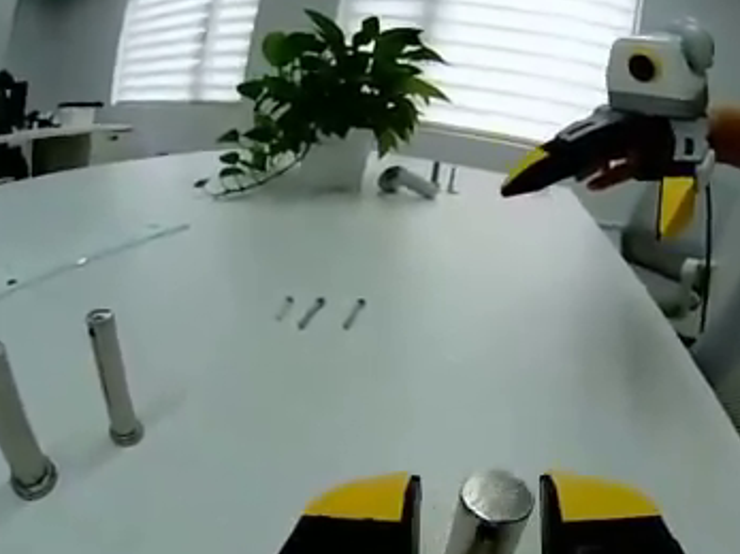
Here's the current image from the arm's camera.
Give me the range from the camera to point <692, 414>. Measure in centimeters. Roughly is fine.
Roughly 24 cm.
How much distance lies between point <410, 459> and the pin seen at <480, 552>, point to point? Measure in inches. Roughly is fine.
About 4 in, straight-line.
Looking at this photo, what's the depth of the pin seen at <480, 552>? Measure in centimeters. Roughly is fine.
Approximately 10 cm.
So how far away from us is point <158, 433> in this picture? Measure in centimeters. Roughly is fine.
20 cm from the camera.
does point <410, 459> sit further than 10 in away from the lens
no
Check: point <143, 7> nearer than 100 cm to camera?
no
